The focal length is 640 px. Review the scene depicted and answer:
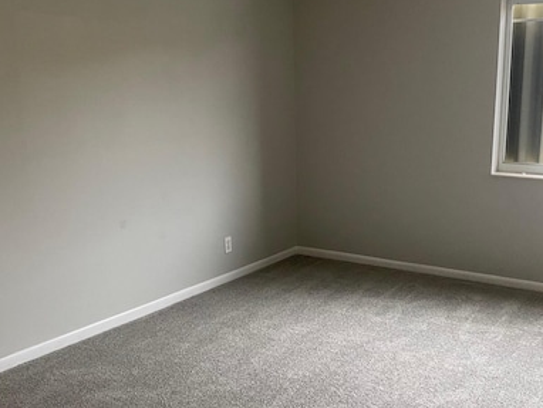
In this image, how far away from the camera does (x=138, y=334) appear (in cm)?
382

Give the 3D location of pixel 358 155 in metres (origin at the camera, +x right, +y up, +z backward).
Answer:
(0.68, 0.38, -5.00)

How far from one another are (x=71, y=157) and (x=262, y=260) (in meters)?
1.91

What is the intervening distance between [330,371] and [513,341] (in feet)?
3.60

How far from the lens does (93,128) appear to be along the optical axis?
374 cm

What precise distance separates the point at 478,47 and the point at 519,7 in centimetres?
37

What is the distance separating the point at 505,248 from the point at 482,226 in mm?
220

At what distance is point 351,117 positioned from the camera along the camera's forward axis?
196 inches

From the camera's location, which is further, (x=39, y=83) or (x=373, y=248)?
(x=373, y=248)

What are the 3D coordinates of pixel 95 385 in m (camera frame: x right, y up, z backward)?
(-0.85, -0.89, -3.20)

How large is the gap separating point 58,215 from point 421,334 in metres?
2.12

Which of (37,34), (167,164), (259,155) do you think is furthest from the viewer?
(259,155)

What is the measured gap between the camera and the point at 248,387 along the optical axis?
311 centimetres

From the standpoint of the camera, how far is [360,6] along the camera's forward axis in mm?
4778

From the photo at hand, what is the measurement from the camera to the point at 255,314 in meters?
4.07

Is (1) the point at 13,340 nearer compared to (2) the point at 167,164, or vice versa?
(1) the point at 13,340

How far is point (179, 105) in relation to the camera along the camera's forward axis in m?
4.25

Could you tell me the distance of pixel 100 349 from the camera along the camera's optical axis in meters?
3.64

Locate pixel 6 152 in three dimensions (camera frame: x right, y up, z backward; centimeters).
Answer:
(-129, 25, -334)

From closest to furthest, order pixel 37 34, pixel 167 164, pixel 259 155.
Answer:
pixel 37 34 < pixel 167 164 < pixel 259 155

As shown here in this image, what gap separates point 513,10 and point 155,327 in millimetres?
3116

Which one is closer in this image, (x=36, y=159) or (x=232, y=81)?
(x=36, y=159)

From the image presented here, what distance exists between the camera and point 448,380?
121 inches
